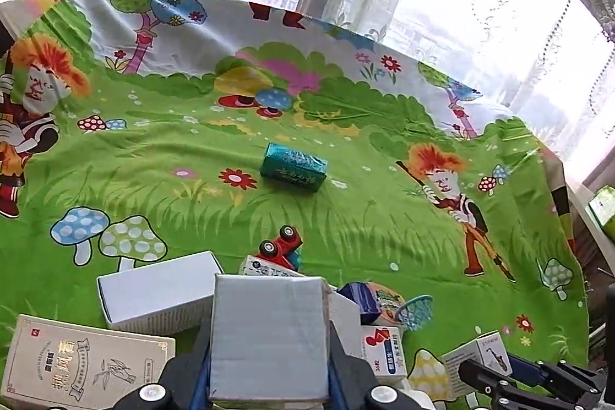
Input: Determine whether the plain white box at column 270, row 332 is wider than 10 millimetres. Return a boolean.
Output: true
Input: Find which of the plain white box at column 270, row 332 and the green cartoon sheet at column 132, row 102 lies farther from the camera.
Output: Between the green cartoon sheet at column 132, row 102 and the plain white box at column 270, row 332, the one that lies farther from the camera is the green cartoon sheet.
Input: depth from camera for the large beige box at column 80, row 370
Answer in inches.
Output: Looking through the camera, the large beige box at column 80, row 370 is about 5.9 inches away.
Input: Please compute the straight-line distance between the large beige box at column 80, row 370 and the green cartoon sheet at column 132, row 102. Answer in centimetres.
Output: The straight-line distance between the large beige box at column 80, row 370 and the green cartoon sheet at column 132, row 102 is 37.2 centimetres.
